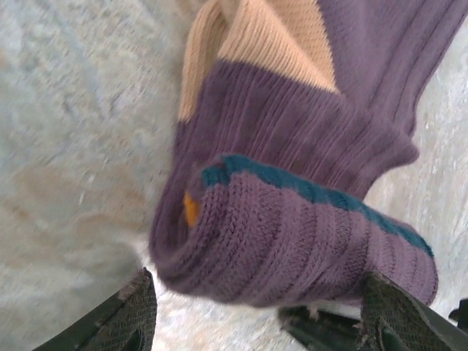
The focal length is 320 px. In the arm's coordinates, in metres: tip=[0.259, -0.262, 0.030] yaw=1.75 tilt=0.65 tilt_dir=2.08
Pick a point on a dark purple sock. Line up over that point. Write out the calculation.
Dark purple sock: at (297, 228)
Where the gripper would land: (260, 290)
Offset right in the picture ≈ 0.003 m
Offset up in the picture ≈ 0.024 m
Picture right, in the arm's axes = (cos(yaw), sin(yaw)) = (cos(1.75), sin(1.75)) = (-0.178, 0.984)
Picture up, in the arm's axes = (-sin(yaw), cos(yaw)) = (-0.984, -0.178)
Move = offset right × picture right + offset up × picture up = 0.003 × (-0.178, 0.984) + 0.024 × (-0.984, -0.178) = (-0.024, -0.001) m
New position = tip + move = (0.259, -0.262) + (-0.024, -0.001) = (0.235, -0.263) m
Distance to move = √((-0.024)² + (-0.001)²) = 0.024 m
Already lined up (within 0.02 m)? 0.024 ≥ 0.02, so no
